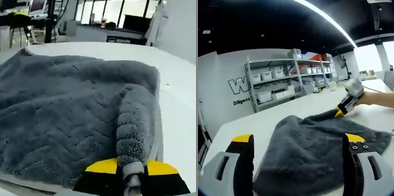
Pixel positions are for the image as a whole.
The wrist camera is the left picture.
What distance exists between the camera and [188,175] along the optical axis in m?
0.105

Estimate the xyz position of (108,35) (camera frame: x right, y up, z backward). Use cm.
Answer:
(14.1, 100.1, -205.0)

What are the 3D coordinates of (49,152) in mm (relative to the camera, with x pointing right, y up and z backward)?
(-49, -50, -117)

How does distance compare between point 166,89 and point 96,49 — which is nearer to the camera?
point 166,89

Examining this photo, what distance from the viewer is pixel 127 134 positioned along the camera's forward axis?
0.344ft

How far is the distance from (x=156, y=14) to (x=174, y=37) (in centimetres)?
56.2

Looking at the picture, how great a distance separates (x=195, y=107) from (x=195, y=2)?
2626 millimetres

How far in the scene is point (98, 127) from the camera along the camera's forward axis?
139mm

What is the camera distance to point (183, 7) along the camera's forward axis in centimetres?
173.8

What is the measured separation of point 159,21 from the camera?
200.0cm

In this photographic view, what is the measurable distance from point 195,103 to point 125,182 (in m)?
0.261

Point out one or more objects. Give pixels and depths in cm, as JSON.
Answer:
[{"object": "towel", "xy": [43, 117], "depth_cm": 14.9}]

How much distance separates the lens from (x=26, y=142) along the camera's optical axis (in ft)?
0.402

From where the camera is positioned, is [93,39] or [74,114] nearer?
[74,114]

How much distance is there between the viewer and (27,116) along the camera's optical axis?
14.7 centimetres

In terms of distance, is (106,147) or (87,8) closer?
(106,147)

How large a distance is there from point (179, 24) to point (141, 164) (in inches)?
107.25

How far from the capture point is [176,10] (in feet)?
6.111
